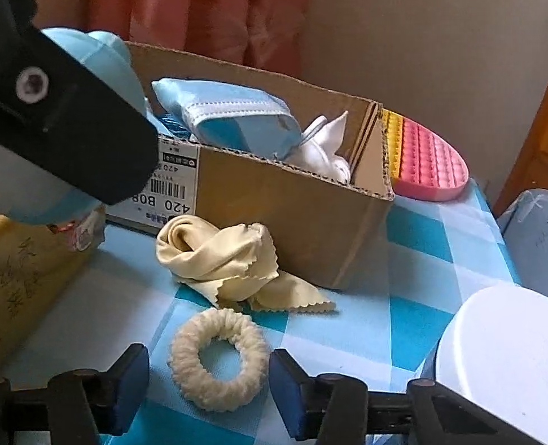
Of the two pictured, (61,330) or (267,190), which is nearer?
(61,330)

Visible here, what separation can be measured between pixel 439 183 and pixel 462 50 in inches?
30.51

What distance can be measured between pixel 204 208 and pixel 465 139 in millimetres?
1043

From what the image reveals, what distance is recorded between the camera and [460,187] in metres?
0.37

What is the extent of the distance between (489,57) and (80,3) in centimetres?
93.3

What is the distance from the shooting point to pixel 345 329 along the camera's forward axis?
0.20m

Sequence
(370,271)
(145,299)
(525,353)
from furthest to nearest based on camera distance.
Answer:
(370,271)
(145,299)
(525,353)

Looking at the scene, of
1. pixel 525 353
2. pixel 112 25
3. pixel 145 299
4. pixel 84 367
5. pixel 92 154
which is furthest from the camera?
pixel 112 25

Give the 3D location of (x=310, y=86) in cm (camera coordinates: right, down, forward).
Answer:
(2.8, -9.8, 29.2)

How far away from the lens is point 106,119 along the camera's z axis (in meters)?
0.06

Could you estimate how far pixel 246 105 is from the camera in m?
0.20

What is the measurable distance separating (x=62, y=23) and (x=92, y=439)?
60.3 cm

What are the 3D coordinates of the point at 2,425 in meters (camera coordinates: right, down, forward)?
(-0.050, 0.038, 0.060)

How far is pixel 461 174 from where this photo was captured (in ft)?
1.29

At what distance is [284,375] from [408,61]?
3.402 ft

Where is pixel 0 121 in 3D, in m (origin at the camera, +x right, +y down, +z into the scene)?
(-0.037, -0.015, 0.048)

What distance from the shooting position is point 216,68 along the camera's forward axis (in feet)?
0.97

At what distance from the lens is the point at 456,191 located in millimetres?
368

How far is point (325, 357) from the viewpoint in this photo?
0.607 ft

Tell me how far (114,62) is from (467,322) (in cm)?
12.4

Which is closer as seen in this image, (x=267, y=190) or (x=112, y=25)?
(x=267, y=190)

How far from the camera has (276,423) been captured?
0.15 meters
